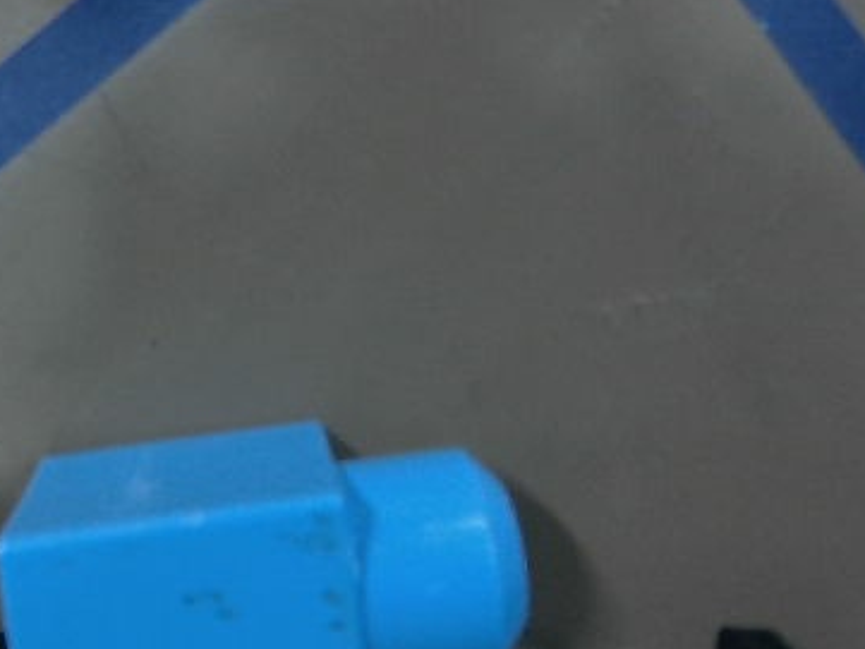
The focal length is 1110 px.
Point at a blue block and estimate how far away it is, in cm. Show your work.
Pixel: (219, 595)
Edges: (5, 623), (521, 623)
Size in the image = 521 - 5 = 516 px
Actual size ≈ 5.6 cm
Distance = focal length · actual size / size in the image = 1110 · 5.6 / 516 = 12.0 cm
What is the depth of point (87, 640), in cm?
11.6
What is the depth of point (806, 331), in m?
0.150
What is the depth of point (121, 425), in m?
0.147
